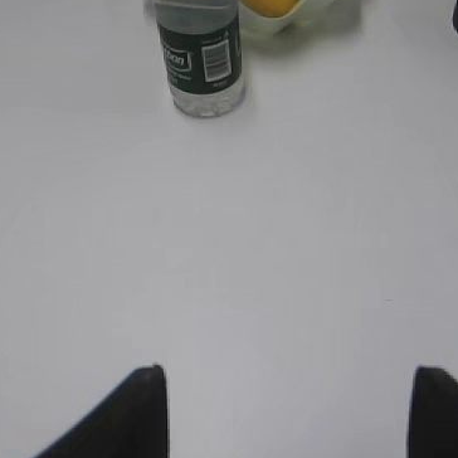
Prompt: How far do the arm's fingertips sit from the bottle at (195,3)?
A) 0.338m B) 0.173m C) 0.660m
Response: A)

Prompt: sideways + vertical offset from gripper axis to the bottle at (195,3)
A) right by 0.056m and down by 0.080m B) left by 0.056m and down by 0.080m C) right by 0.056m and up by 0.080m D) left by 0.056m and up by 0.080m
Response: D)

